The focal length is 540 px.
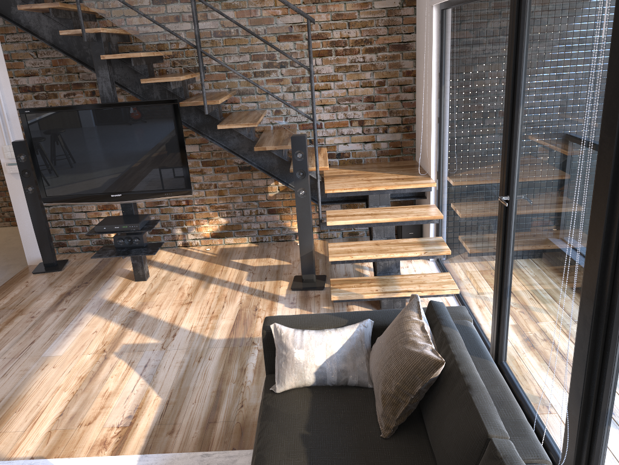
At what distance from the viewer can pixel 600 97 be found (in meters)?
1.86

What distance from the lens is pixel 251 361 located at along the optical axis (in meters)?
3.34

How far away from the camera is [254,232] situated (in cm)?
533

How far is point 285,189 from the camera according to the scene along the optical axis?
518 centimetres

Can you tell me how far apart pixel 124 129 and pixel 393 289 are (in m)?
2.33

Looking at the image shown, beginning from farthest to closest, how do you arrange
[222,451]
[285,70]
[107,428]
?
[285,70], [107,428], [222,451]

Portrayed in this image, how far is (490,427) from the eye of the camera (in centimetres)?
164

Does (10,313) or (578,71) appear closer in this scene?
(578,71)

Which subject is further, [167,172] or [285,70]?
[167,172]

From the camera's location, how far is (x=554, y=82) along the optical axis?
2215 millimetres

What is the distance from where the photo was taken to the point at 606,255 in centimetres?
181

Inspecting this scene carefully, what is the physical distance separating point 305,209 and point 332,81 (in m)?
1.42

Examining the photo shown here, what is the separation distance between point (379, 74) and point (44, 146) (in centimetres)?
286

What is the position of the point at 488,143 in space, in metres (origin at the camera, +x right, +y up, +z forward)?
(1.02, 0.56, 3.06)

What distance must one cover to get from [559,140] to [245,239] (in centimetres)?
360

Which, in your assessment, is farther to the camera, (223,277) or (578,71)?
(223,277)

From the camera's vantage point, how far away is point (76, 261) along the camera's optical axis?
5198 mm

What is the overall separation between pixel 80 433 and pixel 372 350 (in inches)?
63.3

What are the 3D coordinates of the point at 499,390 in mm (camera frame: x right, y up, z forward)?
(697, -551, 1971)

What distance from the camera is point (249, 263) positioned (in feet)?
16.0

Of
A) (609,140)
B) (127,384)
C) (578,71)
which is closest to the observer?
(609,140)

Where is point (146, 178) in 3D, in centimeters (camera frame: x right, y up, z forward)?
(-127, 48, 419)

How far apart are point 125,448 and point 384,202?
2656mm
